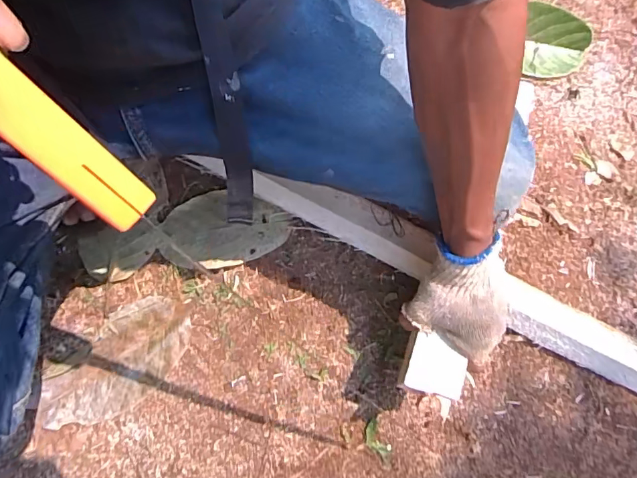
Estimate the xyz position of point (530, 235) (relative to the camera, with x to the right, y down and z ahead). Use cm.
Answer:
(26.9, -0.4, 59.1)

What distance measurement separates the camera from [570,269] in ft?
1.896

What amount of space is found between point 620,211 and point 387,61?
0.409 meters

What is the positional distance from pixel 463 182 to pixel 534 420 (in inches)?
13.36

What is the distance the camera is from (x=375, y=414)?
545 millimetres

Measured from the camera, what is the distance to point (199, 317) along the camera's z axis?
56.9 centimetres

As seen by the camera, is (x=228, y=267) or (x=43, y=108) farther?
(x=228, y=267)

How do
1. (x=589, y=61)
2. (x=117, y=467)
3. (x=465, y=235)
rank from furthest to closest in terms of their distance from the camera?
1. (x=589, y=61)
2. (x=117, y=467)
3. (x=465, y=235)

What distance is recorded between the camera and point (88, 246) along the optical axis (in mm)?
574

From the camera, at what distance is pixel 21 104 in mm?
190

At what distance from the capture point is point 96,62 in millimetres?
330

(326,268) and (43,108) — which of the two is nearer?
(43,108)

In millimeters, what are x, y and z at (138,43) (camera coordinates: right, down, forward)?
(-128, -139, 338)

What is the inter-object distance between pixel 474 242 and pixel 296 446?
31.4cm

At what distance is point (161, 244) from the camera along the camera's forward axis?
58.3 centimetres

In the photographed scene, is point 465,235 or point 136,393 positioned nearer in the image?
point 465,235

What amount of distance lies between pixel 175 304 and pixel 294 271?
0.488ft

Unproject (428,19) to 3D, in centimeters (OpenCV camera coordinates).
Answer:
(6.7, -13.2, 28.3)

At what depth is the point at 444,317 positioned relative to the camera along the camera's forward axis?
0.451 metres

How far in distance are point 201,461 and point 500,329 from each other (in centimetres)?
36.1

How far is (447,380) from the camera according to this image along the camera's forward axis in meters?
0.459

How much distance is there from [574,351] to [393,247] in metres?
0.238

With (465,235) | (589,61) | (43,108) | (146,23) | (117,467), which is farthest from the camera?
(589,61)
